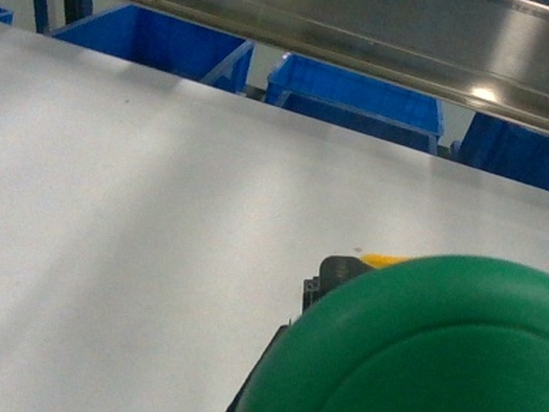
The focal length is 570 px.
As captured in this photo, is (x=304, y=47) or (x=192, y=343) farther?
(x=304, y=47)

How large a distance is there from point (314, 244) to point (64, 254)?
0.176 metres

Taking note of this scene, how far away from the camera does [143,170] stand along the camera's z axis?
468 mm

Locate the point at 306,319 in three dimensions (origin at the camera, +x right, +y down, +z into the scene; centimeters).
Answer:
(0.4, 1.5, 7.5)

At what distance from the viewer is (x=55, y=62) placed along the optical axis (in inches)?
22.37

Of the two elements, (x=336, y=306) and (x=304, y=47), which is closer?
(x=336, y=306)

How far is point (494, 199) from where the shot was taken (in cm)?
53.1

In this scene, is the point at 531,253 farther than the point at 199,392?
Yes

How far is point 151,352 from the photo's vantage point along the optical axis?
342 mm

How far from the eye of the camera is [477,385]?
0.212 feet

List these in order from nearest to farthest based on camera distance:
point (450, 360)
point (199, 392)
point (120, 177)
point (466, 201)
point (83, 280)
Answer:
point (450, 360) → point (199, 392) → point (83, 280) → point (120, 177) → point (466, 201)

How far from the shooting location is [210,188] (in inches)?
18.33

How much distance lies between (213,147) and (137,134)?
0.066 metres

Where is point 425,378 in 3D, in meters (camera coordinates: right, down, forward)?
(0.018, 0.021, 0.066)

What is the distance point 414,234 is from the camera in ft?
1.536

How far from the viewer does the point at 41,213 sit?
1.355 ft

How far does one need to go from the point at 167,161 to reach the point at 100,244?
110 millimetres

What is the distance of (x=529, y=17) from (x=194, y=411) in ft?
1.268

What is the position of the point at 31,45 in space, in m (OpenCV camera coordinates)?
(-0.237, -0.158, 0.582)

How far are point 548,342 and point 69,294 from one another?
342mm

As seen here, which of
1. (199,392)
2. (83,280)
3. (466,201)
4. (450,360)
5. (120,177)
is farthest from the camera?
(466,201)

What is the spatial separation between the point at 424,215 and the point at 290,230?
0.130 m

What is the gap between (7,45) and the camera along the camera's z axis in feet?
1.883
